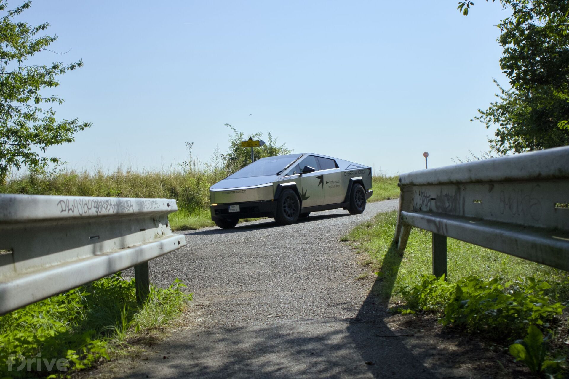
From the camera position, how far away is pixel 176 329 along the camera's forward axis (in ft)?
10.8

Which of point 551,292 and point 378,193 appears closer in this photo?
point 551,292

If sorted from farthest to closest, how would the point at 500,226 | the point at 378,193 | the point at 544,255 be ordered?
1. the point at 378,193
2. the point at 500,226
3. the point at 544,255

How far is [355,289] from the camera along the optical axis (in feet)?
14.1

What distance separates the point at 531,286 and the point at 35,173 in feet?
55.1

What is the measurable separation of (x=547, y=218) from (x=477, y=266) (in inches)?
99.6

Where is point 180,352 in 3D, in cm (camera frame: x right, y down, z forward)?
(-58, 91, 283)

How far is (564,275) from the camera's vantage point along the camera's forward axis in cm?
393

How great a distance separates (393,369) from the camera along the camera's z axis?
2.43 m

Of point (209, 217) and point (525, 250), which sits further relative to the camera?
point (209, 217)

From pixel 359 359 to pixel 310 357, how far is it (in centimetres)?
25

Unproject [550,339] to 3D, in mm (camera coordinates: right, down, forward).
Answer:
(1313, 739, 2514)

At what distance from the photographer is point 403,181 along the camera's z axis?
4.34 meters

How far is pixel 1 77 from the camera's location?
50.1 ft

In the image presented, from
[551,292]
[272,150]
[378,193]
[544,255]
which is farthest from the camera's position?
[272,150]

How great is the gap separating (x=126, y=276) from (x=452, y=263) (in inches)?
133

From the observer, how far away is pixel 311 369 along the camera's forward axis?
8.11ft

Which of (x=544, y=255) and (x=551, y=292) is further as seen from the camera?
(x=551, y=292)

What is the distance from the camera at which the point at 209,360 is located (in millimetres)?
2678

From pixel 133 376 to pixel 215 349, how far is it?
1.82ft

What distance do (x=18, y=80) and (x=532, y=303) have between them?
15914mm

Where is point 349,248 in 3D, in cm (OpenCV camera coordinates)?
(81, 74, 635)

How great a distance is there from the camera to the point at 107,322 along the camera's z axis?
3.27m
